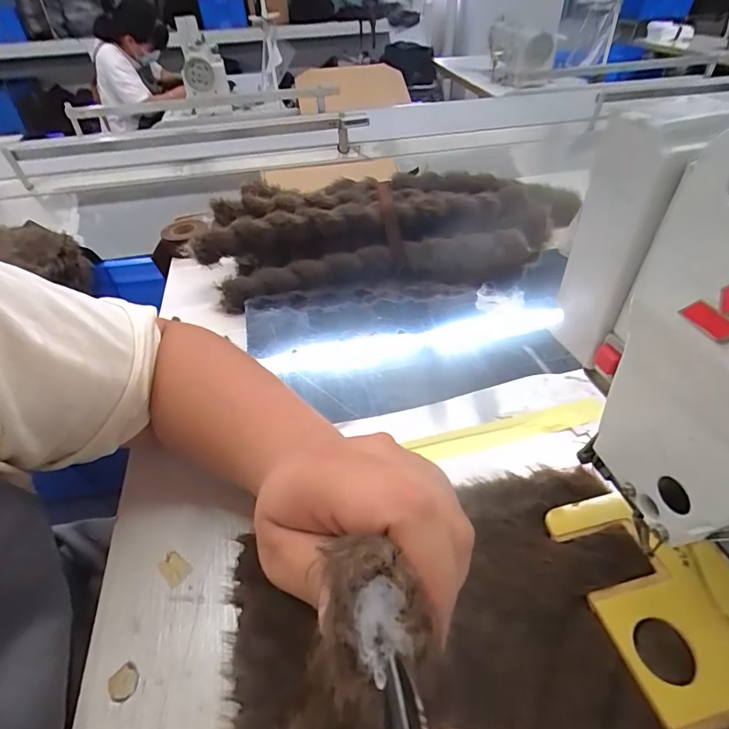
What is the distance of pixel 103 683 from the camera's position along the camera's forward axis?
26.9 cm

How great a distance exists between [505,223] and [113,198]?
95.8 centimetres

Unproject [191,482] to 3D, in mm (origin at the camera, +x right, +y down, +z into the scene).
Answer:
(-148, 102, 368)

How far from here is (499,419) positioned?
375 mm

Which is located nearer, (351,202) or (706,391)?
(706,391)

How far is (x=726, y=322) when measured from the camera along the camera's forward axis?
153 millimetres

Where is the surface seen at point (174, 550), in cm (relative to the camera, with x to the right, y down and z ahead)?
(-14.7, 14.4, 33.1)

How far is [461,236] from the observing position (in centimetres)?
56.6

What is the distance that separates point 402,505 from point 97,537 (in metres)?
0.440

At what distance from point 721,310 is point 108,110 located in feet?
7.999

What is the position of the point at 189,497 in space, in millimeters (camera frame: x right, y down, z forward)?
(-149, 113, 365)

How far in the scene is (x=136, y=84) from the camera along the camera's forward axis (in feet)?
6.156

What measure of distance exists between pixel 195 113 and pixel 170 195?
102.5 cm

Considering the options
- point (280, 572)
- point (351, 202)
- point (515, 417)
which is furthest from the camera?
point (351, 202)

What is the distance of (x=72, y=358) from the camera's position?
0.277 metres

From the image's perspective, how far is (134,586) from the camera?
1.030ft

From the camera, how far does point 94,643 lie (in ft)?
0.942

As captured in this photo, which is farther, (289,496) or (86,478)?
(86,478)

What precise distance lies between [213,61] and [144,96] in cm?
37.9

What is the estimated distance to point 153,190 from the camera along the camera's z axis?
1092mm

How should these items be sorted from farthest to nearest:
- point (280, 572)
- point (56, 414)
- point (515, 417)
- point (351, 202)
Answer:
point (351, 202) → point (515, 417) → point (56, 414) → point (280, 572)

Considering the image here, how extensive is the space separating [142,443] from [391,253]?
37.2cm

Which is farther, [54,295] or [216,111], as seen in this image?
[216,111]
